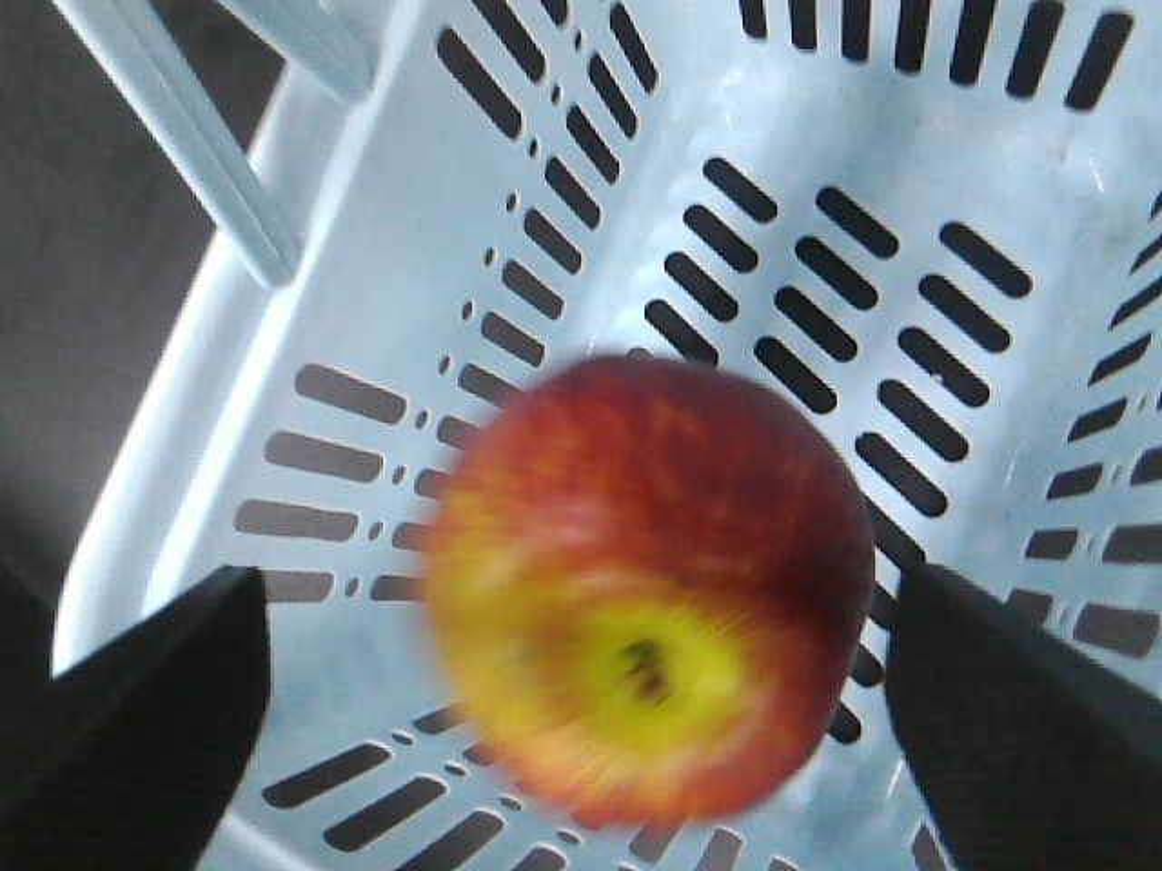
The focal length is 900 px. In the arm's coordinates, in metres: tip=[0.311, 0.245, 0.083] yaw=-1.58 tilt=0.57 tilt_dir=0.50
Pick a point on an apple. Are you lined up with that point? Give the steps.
Apple: at (647, 552)
Going straight down, the gripper lands at: (605, 628)
Gap right in the picture ≈ 0.006 m
Gap up in the picture ≈ 0.010 m
Picture right, in the arm's axes = (cos(yaw), sin(yaw)) = (cos(-1.58), sin(-1.58)) = (-0.009, -1.000)
Picture up, in the arm's axes = (-sin(yaw), cos(yaw)) = (1.000, -0.009)
Move = gap right · picture right + gap up · picture up = 0.006 · (-0.009, -1.000) + 0.010 · (1.000, -0.009) = (0.010, -0.006) m
New position = tip + move = (0.311, 0.245) + (0.010, -0.006) = (0.321, 0.239) m
Distance to move = √(0.010² + (-0.006)²) = 0.012 m
Lined up (within 0.02 m)? 0.012 < 0.02, so yes
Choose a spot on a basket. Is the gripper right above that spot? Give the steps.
Basket: at (881, 209)
Going straight down, the gripper lands at: (605, 628)
Gap right in the picture ≈ 0.043 m
Gap up in the picture ≈ 0.119 m
Picture right, in the arm's axes = (cos(yaw), sin(yaw)) = (cos(-1.58), sin(-1.58)) = (-0.009, -1.000)
Picture up, in the arm's axes = (-sin(yaw), cos(yaw)) = (1.000, -0.009)
Move = gap right · picture right + gap up · picture up = 0.043 · (-0.009, -1.000) + 0.119 · (1.000, -0.009) = (0.119, -0.044) m
New position = tip + move = (0.311, 0.245) + (0.119, -0.044) = (0.430, 0.201) m
Distance to move = √(0.119² + (-0.044)²) = 0.127 m
Lined up (within 0.02 m)? 0.127 ≥ 0.02, so no
